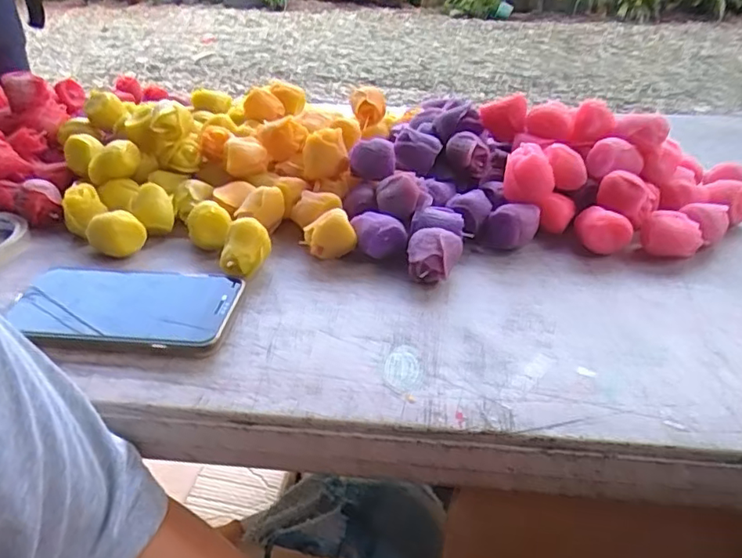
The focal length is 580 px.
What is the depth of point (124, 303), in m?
0.40
